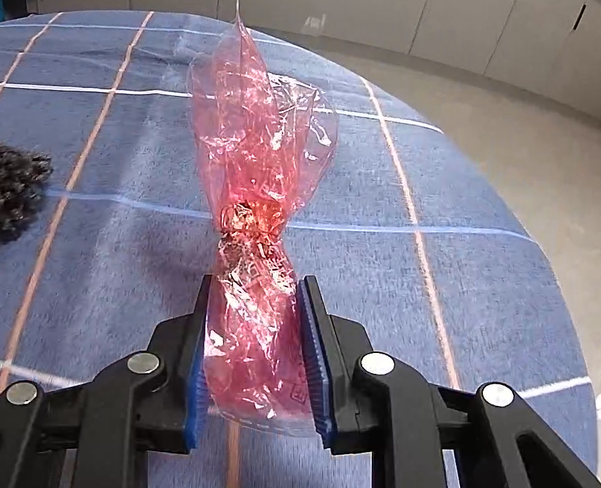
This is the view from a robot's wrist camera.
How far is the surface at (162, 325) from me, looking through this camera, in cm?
9.2 centimeters.
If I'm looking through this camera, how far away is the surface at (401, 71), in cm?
163.0 centimeters.
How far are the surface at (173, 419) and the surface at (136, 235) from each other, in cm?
11.9 centimeters.
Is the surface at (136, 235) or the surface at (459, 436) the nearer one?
The surface at (459, 436).
